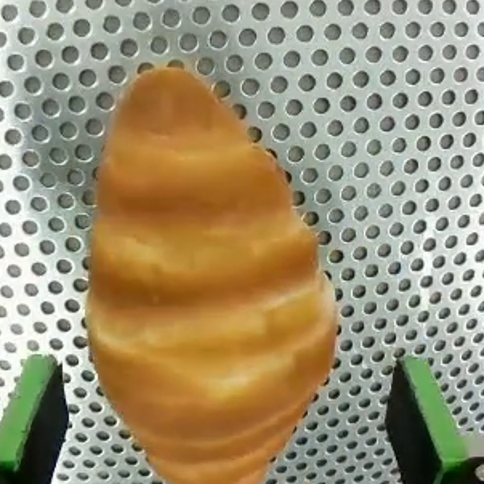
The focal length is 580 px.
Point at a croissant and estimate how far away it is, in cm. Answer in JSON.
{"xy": [210, 298], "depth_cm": 13.2}
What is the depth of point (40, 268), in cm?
17.2
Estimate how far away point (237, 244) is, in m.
0.133
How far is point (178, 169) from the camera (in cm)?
13.2
